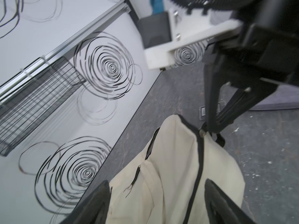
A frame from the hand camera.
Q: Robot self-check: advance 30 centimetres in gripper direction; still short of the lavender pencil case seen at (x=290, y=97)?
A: no
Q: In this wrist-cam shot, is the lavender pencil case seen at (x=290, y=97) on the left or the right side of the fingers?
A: Confirmed: right.
